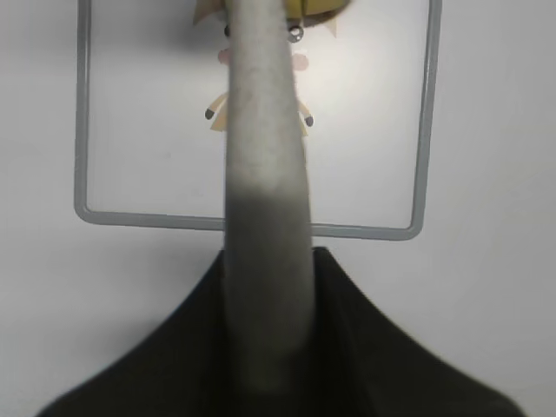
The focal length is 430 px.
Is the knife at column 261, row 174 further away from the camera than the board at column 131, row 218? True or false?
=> false
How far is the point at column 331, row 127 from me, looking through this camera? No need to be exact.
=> about 27cm
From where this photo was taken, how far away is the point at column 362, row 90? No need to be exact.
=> about 27cm
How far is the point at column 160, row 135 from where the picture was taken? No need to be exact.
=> about 27cm
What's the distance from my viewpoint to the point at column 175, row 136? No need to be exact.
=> about 27cm
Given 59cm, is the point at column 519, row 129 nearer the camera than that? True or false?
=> true
